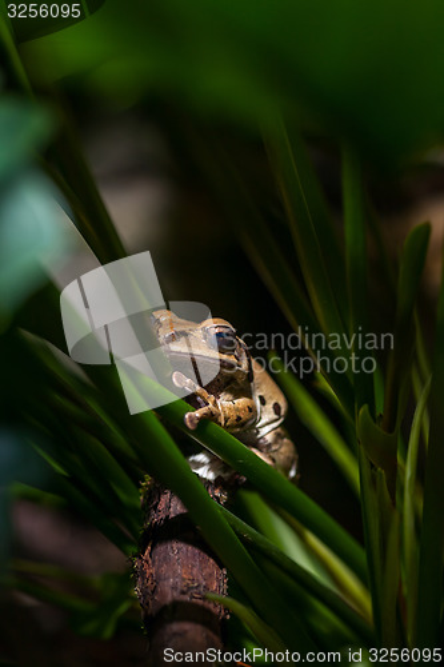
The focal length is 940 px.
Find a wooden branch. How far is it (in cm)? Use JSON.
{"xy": [178, 579], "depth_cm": 26.5}
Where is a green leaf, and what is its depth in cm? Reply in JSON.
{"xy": [356, 266], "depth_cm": 27.3}
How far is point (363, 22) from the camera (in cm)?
16.8
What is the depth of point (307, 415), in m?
0.336
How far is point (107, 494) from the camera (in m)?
0.315
